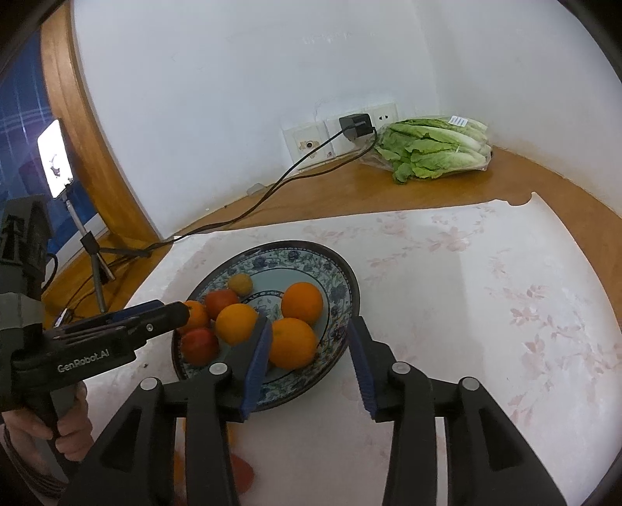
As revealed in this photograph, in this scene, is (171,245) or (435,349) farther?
(171,245)

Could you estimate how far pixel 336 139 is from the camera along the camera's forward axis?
0.45 metres

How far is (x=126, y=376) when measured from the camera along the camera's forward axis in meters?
0.19

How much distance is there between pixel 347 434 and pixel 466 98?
638 mm

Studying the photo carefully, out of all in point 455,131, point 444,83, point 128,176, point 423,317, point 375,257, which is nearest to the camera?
point 423,317

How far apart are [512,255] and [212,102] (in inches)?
19.98

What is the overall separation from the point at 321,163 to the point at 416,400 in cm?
48.5

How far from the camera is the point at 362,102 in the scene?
1.401 feet

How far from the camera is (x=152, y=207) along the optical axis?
16.23 inches

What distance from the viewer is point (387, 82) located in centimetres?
40.9

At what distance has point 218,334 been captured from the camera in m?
0.18

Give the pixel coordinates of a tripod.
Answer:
(90, 244)

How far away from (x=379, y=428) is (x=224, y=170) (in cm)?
47.4

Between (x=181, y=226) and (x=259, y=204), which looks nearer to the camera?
(x=259, y=204)

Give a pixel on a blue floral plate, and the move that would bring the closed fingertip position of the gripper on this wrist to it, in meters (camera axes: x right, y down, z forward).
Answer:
(296, 255), offset (-0.016, -0.043, 0.114)

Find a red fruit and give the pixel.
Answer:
[243,473]

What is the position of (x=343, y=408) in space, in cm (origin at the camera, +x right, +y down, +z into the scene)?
(2.1, 9.3, 13.1)

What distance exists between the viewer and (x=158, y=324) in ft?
0.45

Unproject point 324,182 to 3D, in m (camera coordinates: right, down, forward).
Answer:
(0.025, -0.139, 0.404)

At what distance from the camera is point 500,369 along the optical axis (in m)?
0.11
